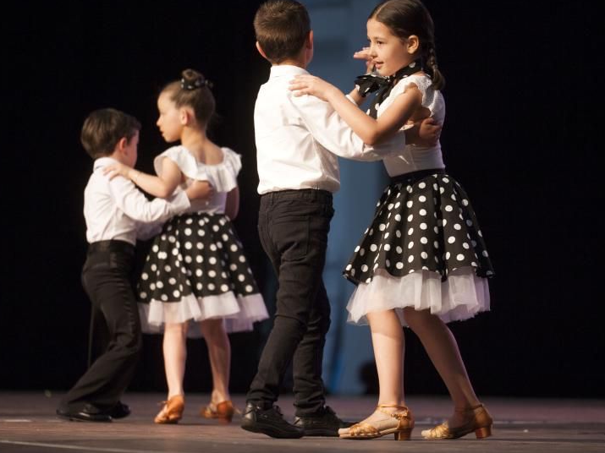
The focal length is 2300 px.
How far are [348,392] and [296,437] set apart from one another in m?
6.59

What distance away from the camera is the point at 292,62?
6259mm

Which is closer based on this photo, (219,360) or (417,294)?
(417,294)

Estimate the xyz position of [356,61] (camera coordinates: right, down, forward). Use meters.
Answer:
(0.29, -0.90, 12.46)

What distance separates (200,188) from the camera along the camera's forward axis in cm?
820

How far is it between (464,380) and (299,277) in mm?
554

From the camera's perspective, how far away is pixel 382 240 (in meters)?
6.06

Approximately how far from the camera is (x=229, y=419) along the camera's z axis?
310 inches

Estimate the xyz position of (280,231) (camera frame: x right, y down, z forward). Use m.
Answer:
(-0.06, 0.01, 5.90)

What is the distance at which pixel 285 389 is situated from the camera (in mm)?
12554

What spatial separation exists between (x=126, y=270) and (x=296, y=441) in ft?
8.75

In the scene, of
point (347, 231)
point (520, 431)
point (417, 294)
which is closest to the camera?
point (417, 294)

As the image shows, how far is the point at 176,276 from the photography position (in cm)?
806

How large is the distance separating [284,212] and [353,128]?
1.06 feet

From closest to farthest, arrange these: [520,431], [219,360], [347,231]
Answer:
[520,431]
[219,360]
[347,231]

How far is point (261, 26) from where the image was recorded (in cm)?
621

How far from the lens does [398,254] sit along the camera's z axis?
6.00 meters

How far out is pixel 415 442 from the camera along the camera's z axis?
5.57 m

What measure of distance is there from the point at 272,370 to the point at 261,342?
270 inches

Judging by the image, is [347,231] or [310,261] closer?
[310,261]

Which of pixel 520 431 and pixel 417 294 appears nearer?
pixel 417 294

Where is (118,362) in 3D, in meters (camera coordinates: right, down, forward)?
(-0.61, 0.45, 7.62)

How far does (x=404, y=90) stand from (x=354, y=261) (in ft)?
1.63
